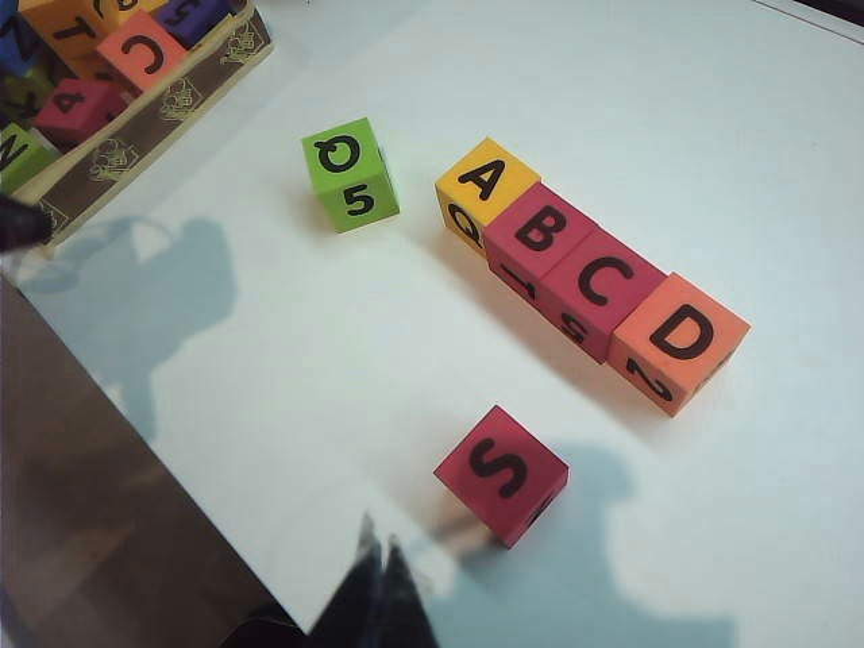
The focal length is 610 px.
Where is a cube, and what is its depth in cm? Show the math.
Position in the image: (353, 188)
Edge pixels: (333, 129), (365, 224)
Apparent span = sqrt((365 - 333)**2 + (224 - 129)**2) = 100 px
True span ~ 6.9 cm
Distance = focal length * true span / apparent span = 610 * 6.9 / 100 = 42.1 cm
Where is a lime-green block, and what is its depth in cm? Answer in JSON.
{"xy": [24, 155], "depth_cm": 47.6}
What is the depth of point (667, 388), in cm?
33.6
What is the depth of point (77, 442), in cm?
128.4
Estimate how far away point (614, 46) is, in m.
0.49
